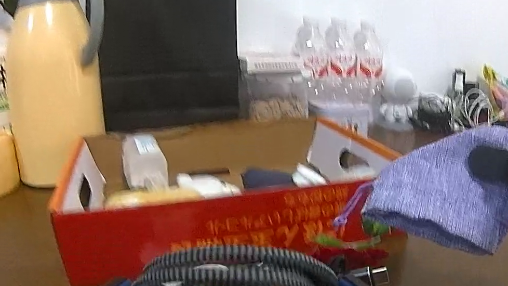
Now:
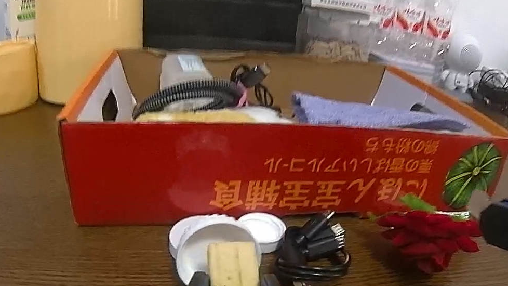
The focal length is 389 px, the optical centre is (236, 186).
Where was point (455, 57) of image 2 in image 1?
[391, 92]
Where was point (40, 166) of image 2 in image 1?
[33, 244]
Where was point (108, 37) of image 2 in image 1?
[75, 125]
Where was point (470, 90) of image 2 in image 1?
[410, 119]
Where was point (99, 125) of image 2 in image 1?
[81, 214]
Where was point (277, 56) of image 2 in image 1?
[219, 127]
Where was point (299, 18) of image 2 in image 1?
[239, 84]
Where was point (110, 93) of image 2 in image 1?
[83, 177]
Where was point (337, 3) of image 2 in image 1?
[271, 66]
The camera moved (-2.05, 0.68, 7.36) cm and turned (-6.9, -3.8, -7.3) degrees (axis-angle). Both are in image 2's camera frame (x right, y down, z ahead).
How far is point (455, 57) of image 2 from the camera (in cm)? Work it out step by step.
Match in image 1: (391, 92)
Lens distortion: too large to triangulate
Depth ~ 63.0 cm
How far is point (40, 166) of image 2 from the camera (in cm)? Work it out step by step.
Match in image 1: (33, 244)
Lens distortion: too large to triangulate
Depth ~ 29.8 cm
